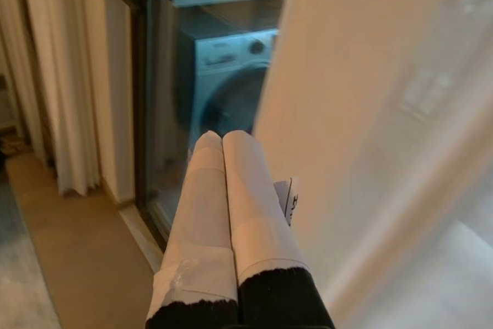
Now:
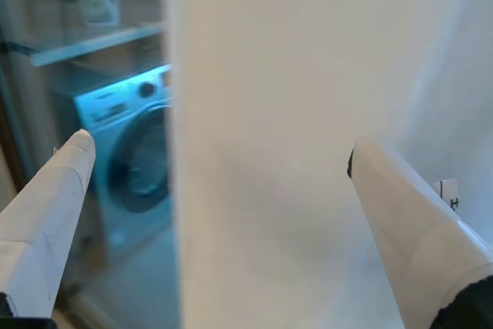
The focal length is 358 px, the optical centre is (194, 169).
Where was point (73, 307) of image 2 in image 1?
[148, 208]
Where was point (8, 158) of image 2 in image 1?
[137, 78]
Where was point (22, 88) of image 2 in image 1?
[162, 27]
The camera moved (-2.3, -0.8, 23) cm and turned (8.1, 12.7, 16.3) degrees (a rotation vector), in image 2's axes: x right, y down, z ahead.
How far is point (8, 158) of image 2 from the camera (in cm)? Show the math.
In image 1: (137, 78)
Lens distortion: small
Without the rotation = (137, 78) rotated by (-8.1, -12.7, -16.3) degrees = (37, 157)
Shift in x = 37 - 8 = 29 px
Pixels from centre = 37 - 194 = -157 px
Depth = (focal length · move right - pixels from centre · move ahead) / shift = (358 · (-2.3) - (-157) · 23) / 29 = (-823.4 - (-3611)) / 29 = 2787.6 / 29 = 96.1 cm
